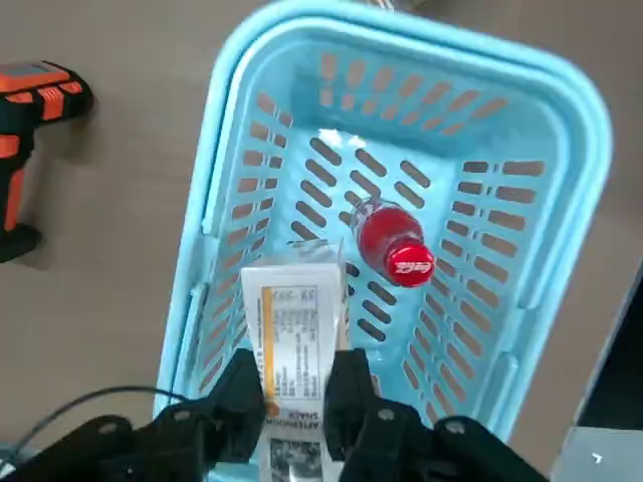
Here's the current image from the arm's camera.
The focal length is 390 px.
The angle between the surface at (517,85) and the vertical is 12 deg.
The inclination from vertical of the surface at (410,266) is 88 deg.
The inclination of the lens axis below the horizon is 79 deg.
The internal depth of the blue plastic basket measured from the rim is 17.9 cm.
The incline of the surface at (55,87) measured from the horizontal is 70 deg.
